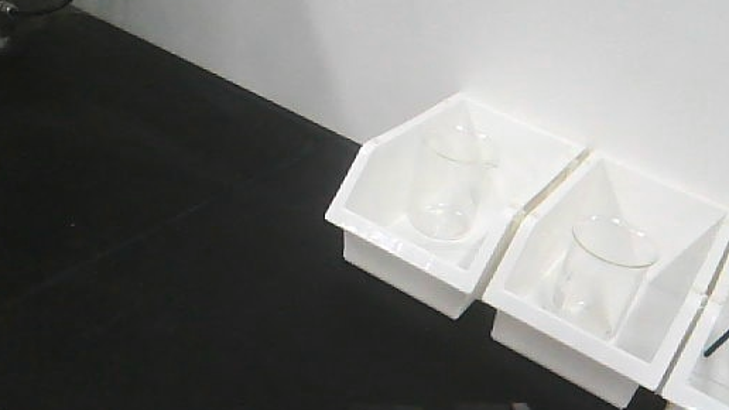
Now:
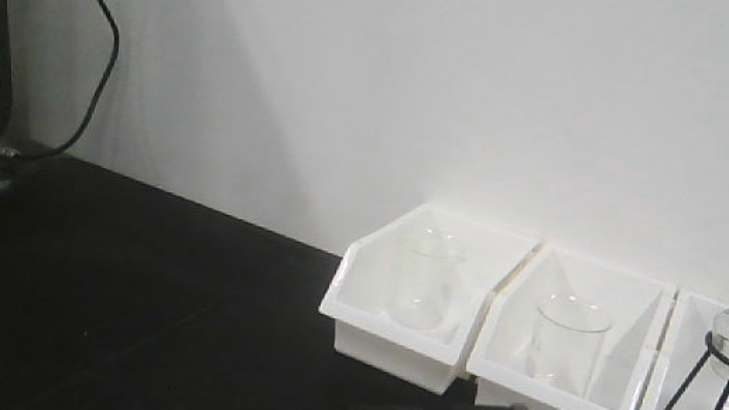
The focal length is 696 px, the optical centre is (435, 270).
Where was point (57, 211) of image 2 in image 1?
[57, 75]
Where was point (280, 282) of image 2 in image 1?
[293, 173]
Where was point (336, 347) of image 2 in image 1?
[345, 256]
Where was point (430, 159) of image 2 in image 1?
[467, 39]
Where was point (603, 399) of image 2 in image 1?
[638, 338]
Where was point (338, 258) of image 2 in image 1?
[356, 149]
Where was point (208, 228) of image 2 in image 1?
[220, 103]
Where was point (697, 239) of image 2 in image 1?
out of view
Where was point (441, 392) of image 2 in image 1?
[456, 316]
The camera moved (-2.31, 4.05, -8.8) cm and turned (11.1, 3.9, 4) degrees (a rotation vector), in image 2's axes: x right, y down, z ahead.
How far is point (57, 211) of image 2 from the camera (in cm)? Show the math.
Match in image 1: (57, 75)
Lens distortion: small
With the camera's turn undone = (57, 75) rotated by (-11.1, -3.9, -4) degrees = (-2, 238)
Disparity in x = -2 - 57 = -59 px
Pixels from centre = -2 - 435 = -437 px
Depth = (focal length * move right - pixels from centre * move ahead) / disparity = (696 * (-2.31) - (-437) * (-8.8)) / (-59) = (-1607.76 - 3845.6) / (-59) = -5453.36 / (-59) = 92.4 cm
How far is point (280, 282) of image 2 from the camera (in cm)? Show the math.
Match in image 1: (293, 173)
Lens distortion: small
With the camera's turn undone = (293, 173) rotated by (-11.1, -3.9, -4) degrees = (242, 320)
Disparity in x = 242 - 280 = -38 px
Pixels from centre = 242 - 435 = -193 px
Depth = (focal length * move right - pixels from centre * move ahead) / disparity = (696 * (-2.31) - (-193) * (-8.8)) / (-38) = (-1607.76 - 1698.4) / (-38) = -3306.16 / (-38) = 87.0 cm
